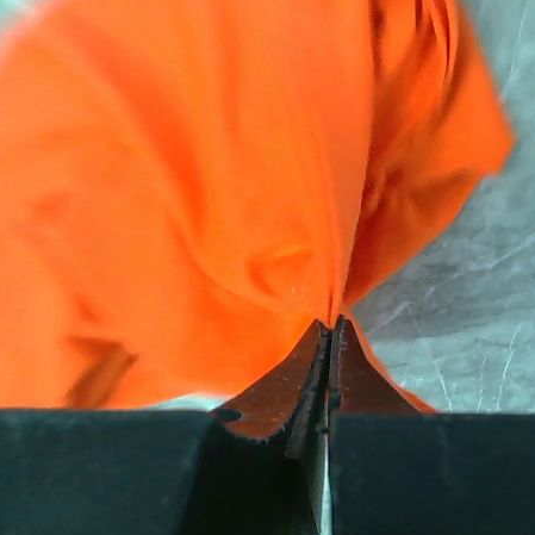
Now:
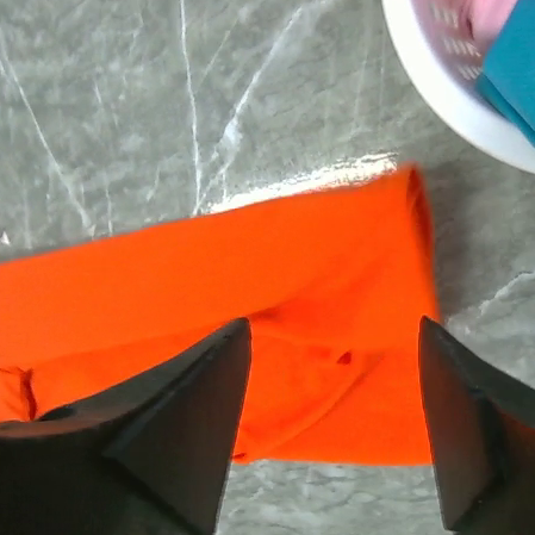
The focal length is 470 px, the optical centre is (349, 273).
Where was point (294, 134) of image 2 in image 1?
out of view
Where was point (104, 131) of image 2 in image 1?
out of view
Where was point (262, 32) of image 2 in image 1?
out of view
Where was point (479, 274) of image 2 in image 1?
out of view
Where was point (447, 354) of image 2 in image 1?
on the gripper
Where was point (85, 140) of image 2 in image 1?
out of view
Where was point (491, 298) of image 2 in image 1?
out of view
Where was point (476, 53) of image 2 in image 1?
out of view
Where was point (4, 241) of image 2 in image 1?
out of view
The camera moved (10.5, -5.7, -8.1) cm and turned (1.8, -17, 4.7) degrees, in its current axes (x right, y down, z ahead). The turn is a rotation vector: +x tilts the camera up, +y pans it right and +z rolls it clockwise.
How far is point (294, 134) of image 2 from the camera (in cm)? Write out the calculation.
Match in image 1: out of view, so can't triangulate
Depth by eye ≈ 26.5 cm
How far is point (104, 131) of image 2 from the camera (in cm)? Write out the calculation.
Match in image 1: out of view, so can't triangulate
Depth by eye ≈ 31.3 cm
